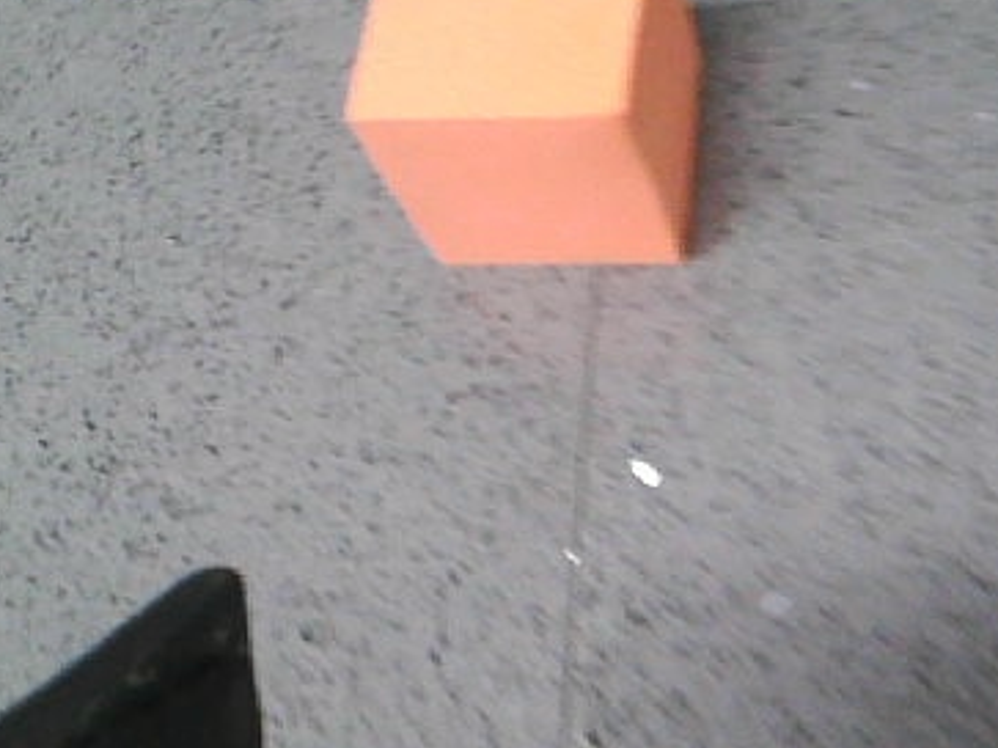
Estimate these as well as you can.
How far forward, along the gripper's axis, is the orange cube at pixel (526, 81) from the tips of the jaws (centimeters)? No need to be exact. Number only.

18

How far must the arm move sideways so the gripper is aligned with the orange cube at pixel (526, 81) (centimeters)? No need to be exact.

left: 4

